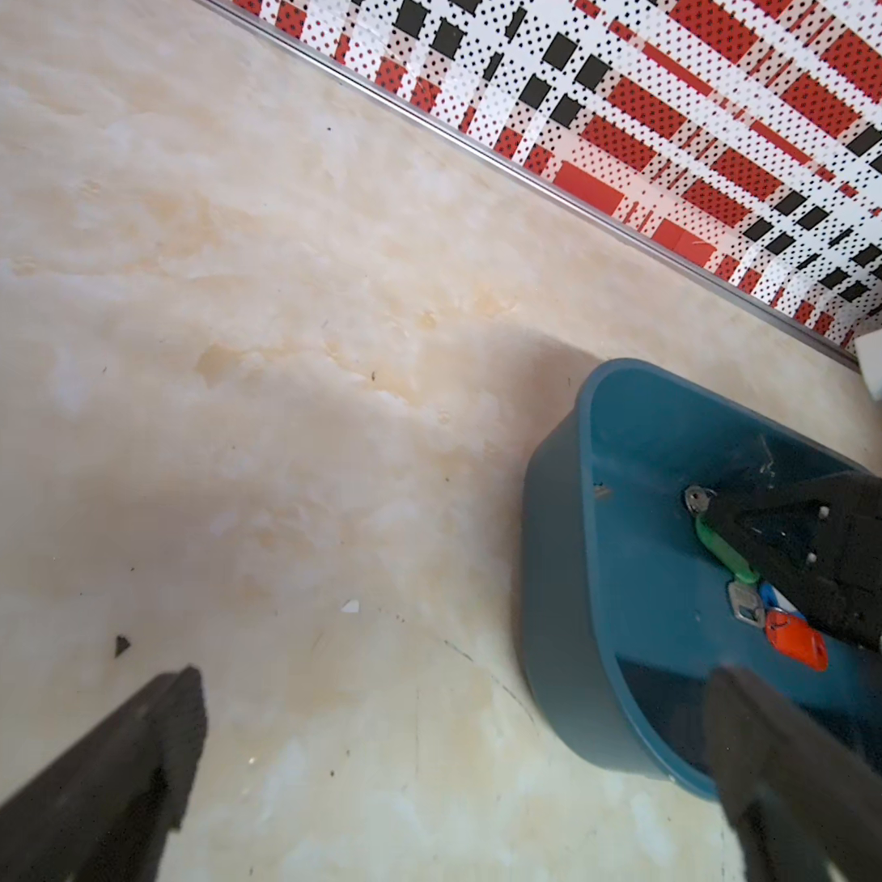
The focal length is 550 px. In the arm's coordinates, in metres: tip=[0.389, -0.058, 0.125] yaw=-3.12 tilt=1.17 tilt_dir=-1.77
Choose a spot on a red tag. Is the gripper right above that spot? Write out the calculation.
Red tag: at (795, 641)
Spot straight below the gripper: (288, 758)
Gap right in the picture ~ 0.274 m
Gap up in the picture ~ 0.060 m
Picture right, in the arm's axes = (cos(yaw), sin(yaw)) = (cos(-3.12), sin(-3.12)) = (-1.000, -0.022)
Picture up, in the arm's axes = (-sin(yaw), cos(yaw)) = (0.022, -1.000)
Move = gap right * picture right + gap up * picture up = 0.274 * (-1.000, -0.022) + 0.060 * (0.022, -1.000) = (-0.273, -0.066) m
Goal = tip + move = (0.389, -0.058) + (-0.273, -0.066) = (0.116, -0.124) m
Length of the move = sqrt((-0.273)**2 + (-0.066)**2) = 0.281 m
Lined up (within 0.02 m)? 0.281 >= 0.02, so no
